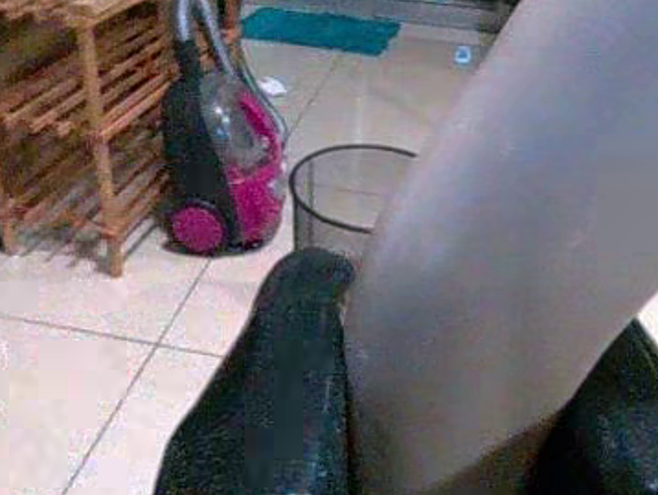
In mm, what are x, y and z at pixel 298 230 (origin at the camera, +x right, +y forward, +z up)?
(-41, 1009, 24)

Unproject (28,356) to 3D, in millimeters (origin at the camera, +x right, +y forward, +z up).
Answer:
(-410, 1039, -146)

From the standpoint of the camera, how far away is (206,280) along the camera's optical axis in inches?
46.96

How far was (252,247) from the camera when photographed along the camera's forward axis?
1.277 meters

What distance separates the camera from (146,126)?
1.321 metres

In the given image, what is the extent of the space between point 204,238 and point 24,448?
0.436 m

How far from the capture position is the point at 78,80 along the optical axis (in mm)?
1229

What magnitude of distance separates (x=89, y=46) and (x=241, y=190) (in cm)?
32.2

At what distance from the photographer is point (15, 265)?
120.8 centimetres

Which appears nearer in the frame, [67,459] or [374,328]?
[374,328]

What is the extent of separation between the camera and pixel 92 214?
4.338ft

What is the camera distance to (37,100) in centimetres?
114.8

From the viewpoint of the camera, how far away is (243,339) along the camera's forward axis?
0.066m

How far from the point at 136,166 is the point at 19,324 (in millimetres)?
340

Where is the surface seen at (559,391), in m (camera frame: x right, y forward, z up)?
(0.019, 0.060, -0.012)

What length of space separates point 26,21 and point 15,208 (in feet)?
0.985

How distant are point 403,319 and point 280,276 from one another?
0.019 meters

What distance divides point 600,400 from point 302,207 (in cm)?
92.0

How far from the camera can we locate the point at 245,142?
1.190 meters

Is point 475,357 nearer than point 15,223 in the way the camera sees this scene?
Yes

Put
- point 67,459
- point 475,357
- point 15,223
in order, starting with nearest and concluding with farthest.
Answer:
point 475,357 < point 67,459 < point 15,223

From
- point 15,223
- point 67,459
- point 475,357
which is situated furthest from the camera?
point 15,223
